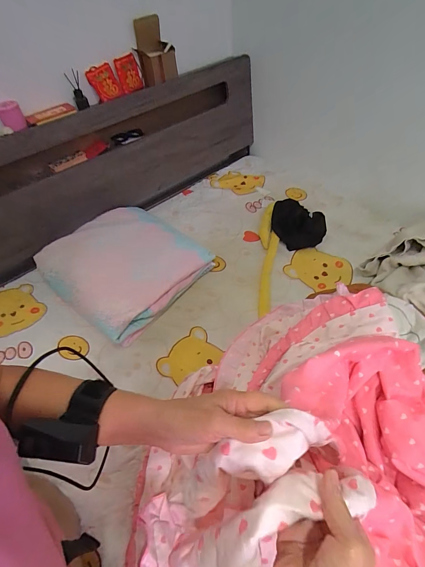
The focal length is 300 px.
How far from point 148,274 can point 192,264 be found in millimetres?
161

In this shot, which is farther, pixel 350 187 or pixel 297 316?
pixel 350 187

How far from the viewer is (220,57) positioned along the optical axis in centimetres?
138.5

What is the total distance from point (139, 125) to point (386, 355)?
121.3cm

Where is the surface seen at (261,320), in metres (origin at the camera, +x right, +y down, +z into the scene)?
(0.152, 0.116, 0.920)

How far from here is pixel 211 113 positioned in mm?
1444

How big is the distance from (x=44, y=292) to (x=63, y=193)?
1.258 feet

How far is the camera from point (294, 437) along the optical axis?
27.9cm

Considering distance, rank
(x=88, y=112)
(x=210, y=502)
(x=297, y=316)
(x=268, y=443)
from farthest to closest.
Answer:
(x=88, y=112)
(x=297, y=316)
(x=210, y=502)
(x=268, y=443)

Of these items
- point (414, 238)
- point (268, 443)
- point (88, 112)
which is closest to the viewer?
point (268, 443)

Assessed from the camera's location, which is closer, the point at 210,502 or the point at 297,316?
the point at 210,502

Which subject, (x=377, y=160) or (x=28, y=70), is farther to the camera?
(x=377, y=160)

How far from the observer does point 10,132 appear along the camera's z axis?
0.978 m

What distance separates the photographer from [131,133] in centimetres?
121.6

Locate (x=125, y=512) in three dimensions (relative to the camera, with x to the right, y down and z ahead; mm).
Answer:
(-201, 531, 687)

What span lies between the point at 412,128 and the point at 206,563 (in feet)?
4.533

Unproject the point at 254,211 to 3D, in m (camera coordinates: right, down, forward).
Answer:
(0.196, -0.337, 1.376)

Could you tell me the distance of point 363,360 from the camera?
23.73 inches

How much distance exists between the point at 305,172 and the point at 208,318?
35.48 inches

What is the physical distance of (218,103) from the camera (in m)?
1.416

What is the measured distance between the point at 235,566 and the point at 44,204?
122.8cm

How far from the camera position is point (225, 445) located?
294mm

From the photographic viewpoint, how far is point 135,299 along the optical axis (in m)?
0.927
